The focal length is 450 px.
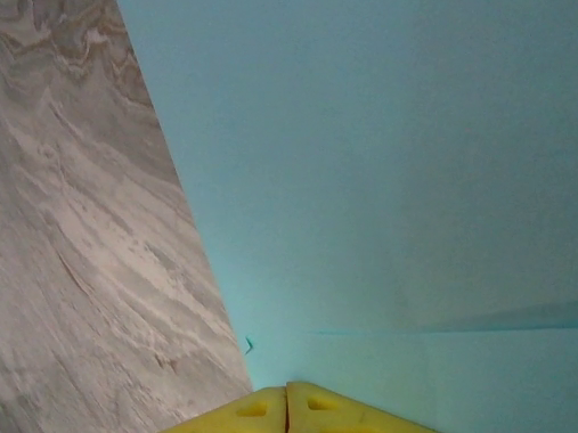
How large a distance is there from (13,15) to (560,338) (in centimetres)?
17.5

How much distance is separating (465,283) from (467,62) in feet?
0.096

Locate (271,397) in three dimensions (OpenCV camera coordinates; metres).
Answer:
(-0.003, 0.034, 0.082)

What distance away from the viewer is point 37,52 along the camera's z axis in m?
0.141

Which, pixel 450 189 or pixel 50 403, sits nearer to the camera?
pixel 450 189

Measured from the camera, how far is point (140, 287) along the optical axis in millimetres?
128

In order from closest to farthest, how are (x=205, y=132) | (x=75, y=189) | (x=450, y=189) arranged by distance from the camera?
(x=450, y=189), (x=205, y=132), (x=75, y=189)

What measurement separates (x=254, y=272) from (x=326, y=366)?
0.023 meters

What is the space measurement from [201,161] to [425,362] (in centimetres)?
5.9

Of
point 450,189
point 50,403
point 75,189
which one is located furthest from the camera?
point 50,403

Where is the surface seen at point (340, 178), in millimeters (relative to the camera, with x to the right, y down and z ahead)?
(8, -6, 72)

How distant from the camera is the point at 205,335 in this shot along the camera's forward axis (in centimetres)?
11.1

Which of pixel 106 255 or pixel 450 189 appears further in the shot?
pixel 106 255

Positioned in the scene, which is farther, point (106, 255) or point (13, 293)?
point (13, 293)

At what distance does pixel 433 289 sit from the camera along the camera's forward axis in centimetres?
6.6

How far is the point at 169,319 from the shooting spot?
0.121m

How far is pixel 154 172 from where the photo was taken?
0.363 ft

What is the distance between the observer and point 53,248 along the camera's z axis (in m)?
0.169

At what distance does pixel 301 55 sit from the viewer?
7.2 centimetres

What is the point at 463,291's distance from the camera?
6.3cm

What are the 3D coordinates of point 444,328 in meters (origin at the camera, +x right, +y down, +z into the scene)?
(0.023, 0.017, 0.066)

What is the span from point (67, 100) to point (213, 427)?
109mm
